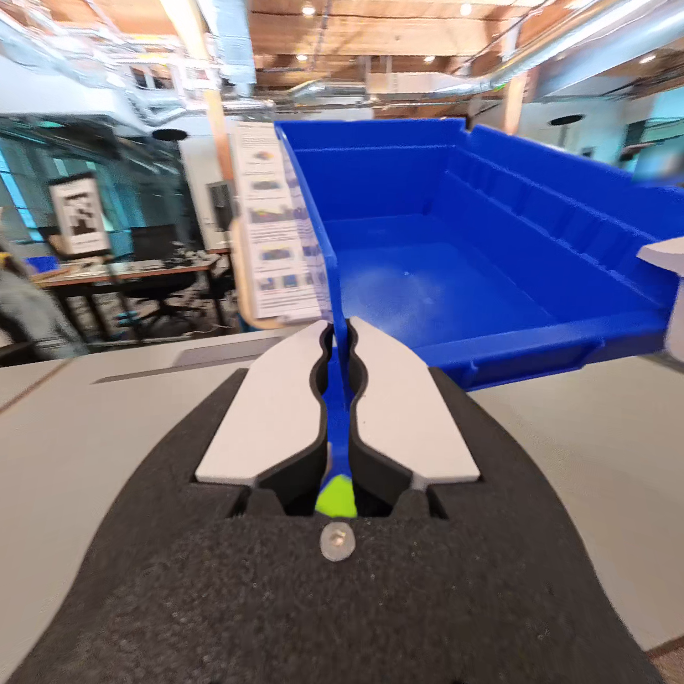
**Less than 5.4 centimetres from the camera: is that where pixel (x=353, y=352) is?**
no

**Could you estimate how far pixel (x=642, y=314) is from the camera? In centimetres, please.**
16.4 centimetres, roughly.

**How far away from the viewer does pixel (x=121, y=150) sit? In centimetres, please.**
469.9 centimetres from the camera.

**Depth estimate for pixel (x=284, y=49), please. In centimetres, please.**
Roughly 399.3 centimetres.

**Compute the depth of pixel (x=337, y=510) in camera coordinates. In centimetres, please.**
About 27.5 centimetres.

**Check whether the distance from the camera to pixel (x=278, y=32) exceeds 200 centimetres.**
yes

